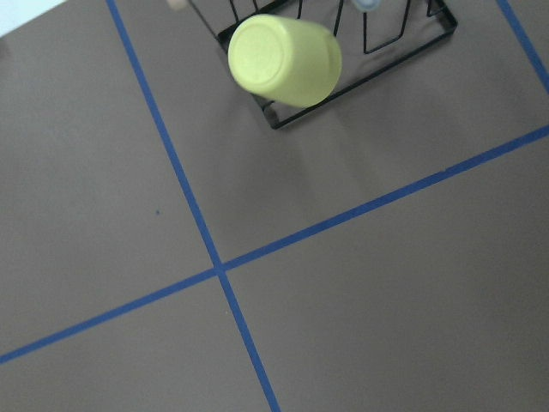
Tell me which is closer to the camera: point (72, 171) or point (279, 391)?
point (279, 391)

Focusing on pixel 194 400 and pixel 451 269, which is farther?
pixel 194 400

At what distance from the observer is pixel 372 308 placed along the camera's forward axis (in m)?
0.43

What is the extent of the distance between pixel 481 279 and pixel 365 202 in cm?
14.2

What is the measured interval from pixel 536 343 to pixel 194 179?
1.318ft

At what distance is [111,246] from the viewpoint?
0.47 meters

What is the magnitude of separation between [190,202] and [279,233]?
0.11 meters

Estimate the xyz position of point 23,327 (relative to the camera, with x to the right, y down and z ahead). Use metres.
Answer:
(-0.303, 0.145, 0.479)

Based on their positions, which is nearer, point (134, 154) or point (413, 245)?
point (413, 245)

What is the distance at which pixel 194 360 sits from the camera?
0.45 meters

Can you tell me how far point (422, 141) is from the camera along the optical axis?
0.42m

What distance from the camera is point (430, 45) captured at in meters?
0.42

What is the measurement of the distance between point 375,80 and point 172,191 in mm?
255

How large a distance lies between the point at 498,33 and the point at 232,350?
17.43 inches

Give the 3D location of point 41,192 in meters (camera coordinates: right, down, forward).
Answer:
(-0.279, -0.018, 0.477)

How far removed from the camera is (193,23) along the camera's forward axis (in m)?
0.45

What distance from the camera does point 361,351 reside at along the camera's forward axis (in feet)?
1.41

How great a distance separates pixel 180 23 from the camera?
1.490 feet

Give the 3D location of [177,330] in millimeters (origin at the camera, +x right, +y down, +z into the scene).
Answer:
(-110, 140, 455)

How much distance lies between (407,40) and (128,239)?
379mm

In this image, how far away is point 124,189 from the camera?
46.3 cm
